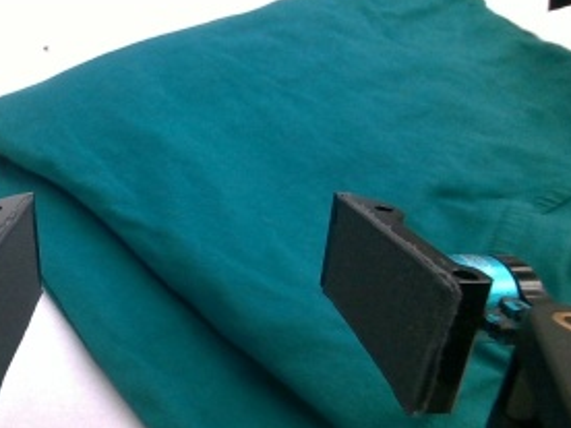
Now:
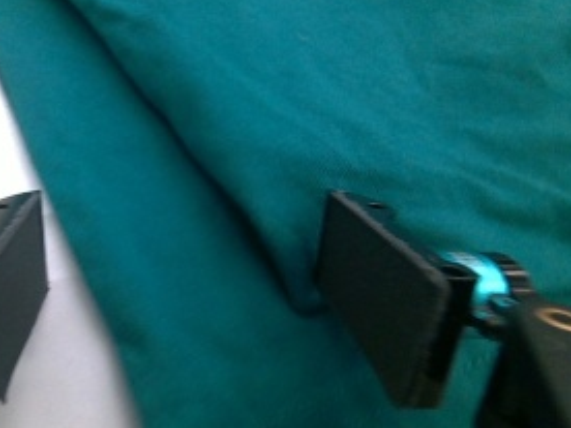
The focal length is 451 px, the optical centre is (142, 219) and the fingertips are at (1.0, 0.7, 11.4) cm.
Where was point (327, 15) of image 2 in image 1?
[277, 193]
